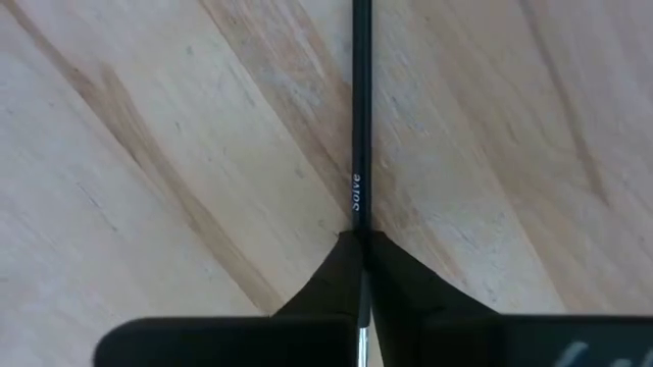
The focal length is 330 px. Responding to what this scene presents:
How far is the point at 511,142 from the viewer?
90 millimetres

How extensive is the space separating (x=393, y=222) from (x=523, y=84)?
0.167 ft

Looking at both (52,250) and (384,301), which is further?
(52,250)

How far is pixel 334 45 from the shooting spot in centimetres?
8.3

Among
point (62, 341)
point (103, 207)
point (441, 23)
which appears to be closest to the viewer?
point (441, 23)

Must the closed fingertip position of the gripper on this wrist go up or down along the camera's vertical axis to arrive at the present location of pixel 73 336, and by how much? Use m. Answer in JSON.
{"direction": "down", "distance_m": 0.037}

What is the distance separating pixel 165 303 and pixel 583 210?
0.138m

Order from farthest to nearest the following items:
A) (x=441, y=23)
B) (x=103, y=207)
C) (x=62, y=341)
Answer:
(x=62, y=341), (x=103, y=207), (x=441, y=23)

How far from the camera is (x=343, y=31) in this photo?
0.081 meters

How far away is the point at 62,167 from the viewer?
0.318 ft

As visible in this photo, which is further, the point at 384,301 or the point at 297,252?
the point at 297,252

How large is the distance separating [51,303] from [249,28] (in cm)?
11.8

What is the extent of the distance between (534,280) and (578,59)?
2.65 inches

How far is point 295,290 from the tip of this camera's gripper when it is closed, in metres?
0.026

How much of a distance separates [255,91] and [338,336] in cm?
7.0

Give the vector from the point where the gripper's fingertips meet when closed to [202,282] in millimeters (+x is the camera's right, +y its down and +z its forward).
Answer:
(-53, 13, 1)

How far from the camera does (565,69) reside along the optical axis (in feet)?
0.273

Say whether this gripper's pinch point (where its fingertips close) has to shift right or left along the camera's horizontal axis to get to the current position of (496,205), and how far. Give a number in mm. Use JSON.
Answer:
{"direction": "right", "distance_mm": 39}

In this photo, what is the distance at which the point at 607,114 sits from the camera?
0.285 ft

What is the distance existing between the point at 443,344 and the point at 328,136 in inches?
2.32

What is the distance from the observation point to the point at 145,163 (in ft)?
0.314

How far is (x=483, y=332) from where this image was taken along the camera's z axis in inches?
1.51

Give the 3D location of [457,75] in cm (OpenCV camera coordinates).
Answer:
(3.3, -2.9, 8.5)

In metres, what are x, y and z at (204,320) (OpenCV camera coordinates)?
(-0.013, 0.014, 0.035)

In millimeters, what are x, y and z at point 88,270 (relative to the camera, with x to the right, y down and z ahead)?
(-81, 28, 110)

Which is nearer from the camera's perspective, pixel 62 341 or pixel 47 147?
pixel 47 147

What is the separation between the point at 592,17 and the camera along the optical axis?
7.9 centimetres
